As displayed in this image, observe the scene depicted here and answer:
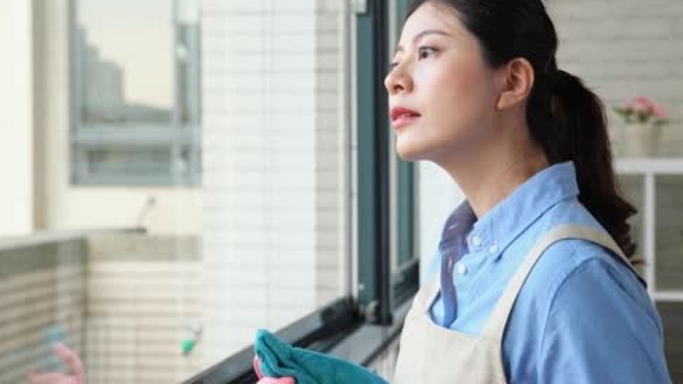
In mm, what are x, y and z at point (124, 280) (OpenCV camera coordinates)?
(-645, 264, 2722)

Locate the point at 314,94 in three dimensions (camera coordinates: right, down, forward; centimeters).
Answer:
(-8, -28, 260)

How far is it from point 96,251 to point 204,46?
68cm

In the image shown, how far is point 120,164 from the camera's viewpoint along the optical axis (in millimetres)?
2351

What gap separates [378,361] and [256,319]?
13.5 inches

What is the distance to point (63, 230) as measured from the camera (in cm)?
222

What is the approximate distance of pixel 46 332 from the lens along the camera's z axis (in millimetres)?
2216

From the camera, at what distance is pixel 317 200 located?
2.64 meters

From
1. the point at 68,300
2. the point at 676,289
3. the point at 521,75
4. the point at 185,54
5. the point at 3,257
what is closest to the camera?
the point at 521,75

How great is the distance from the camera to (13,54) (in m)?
2.01

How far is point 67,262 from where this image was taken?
2.34 meters

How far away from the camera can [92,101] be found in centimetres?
237

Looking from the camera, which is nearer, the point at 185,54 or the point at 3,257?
the point at 3,257

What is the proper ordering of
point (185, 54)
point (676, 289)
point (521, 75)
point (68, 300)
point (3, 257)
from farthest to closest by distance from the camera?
point (676, 289) > point (185, 54) > point (68, 300) > point (3, 257) > point (521, 75)

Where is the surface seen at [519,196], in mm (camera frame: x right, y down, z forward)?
(212, 5, 1096)

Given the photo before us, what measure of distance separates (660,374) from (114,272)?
1.95 metres

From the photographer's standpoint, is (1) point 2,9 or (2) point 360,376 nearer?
(2) point 360,376

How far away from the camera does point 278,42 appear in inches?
98.8

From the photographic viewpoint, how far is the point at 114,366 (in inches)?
94.5

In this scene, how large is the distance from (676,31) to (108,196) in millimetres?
2456

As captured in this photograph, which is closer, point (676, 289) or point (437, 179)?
point (437, 179)

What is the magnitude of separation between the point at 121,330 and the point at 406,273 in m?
1.12

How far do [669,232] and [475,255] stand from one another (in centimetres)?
288
